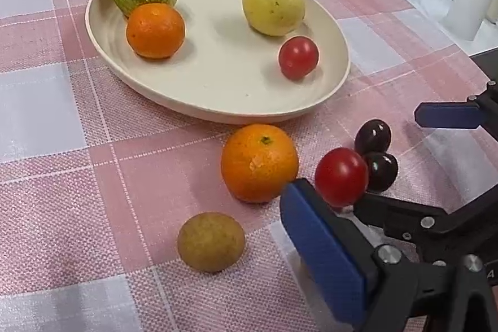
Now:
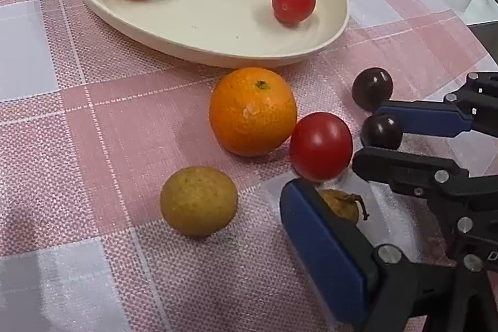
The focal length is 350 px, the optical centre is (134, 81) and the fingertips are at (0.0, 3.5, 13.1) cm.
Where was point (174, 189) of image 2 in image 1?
[189, 232]
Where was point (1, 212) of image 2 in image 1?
[37, 253]
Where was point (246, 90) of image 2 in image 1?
[252, 145]
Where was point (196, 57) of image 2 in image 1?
[209, 116]
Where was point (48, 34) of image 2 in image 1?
[75, 95]
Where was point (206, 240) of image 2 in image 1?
[218, 275]
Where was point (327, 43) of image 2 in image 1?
[330, 94]
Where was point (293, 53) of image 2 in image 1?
[297, 108]
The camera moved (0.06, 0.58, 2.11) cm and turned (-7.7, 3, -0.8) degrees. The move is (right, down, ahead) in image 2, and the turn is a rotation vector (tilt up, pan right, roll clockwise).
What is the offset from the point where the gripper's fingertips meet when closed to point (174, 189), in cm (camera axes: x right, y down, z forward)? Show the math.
In image 1: (189, 232)
Lens distortion: too large to triangulate
Depth by eye ≈ 11.1 cm
Right of the camera ≈ 1.3 cm
Down from the camera ≈ 3.6 cm
Offset = (right, down, depth) - fingertips = (1.3, 3.6, 11.1) - (0.0, 3.5, 13.1) = (1.3, 0.1, -2.0) cm
Between the fingers? yes
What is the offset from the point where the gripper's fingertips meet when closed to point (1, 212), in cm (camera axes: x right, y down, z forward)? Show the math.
In image 1: (37, 253)
Lens distortion: too large to triangulate
Depth by eye ≈ 11.8 cm
Right of the camera ≈ -5.0 cm
Down from the camera ≈ 4.9 cm
Offset = (right, down, depth) - fingertips = (-5.0, 4.9, 11.8) - (0.0, 3.5, 13.1) = (-5.0, 1.4, -1.3) cm
Between the fingers? no
